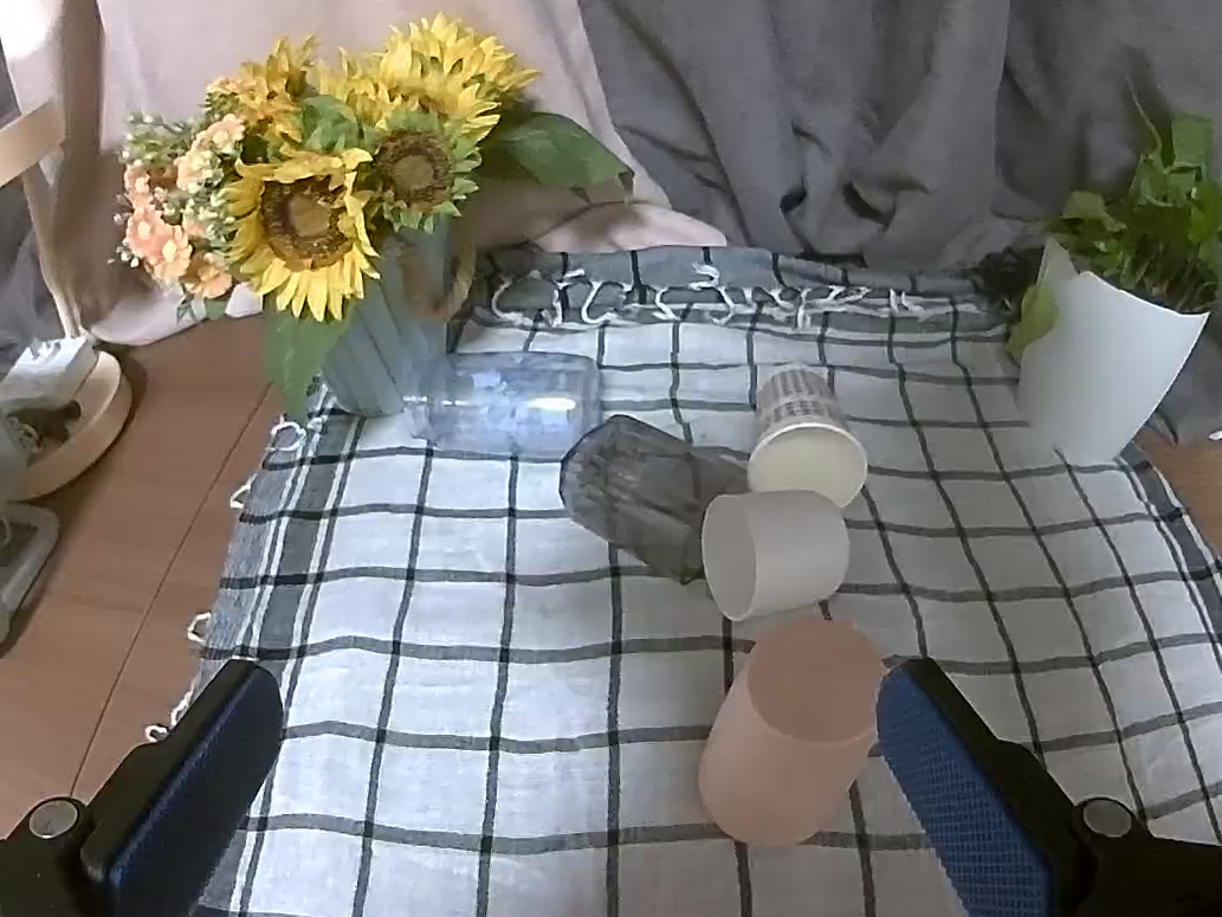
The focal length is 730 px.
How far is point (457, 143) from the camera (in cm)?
37.0
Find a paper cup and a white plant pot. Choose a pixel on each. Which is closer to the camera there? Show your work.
Paper cup: at (774, 550), depth ≈ 35.8 cm
White plant pot: at (1109, 357), depth ≈ 40.7 cm
Comparison: 35.8 < 40.7
Answer: paper cup
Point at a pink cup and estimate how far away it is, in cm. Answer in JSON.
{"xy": [787, 748], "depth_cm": 24.5}
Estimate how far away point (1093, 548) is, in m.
0.41
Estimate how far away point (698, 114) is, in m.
0.56
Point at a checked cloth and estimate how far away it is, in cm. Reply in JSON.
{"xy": [478, 908], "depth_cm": 28.8}
